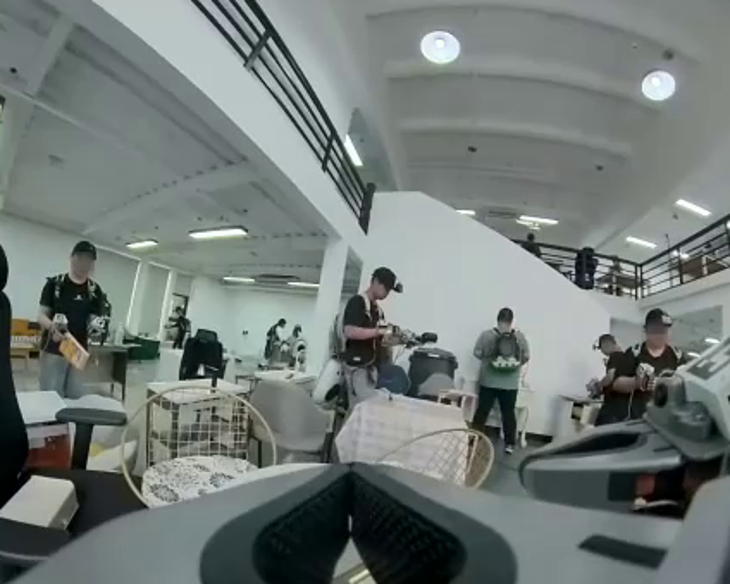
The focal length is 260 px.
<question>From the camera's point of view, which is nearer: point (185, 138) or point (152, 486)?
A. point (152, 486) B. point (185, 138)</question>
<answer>A.</answer>
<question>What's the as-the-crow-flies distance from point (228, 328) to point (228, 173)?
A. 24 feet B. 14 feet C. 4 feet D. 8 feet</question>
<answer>B.</answer>
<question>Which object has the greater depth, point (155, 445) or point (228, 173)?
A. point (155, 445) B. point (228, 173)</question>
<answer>B.</answer>
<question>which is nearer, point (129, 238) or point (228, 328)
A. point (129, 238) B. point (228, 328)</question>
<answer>A.</answer>
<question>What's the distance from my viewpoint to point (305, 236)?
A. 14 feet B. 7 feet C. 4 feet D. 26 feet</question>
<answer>A.</answer>
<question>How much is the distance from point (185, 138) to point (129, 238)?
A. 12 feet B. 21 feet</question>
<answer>A.</answer>
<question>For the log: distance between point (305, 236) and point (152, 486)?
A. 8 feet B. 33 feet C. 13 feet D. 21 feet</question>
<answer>C.</answer>
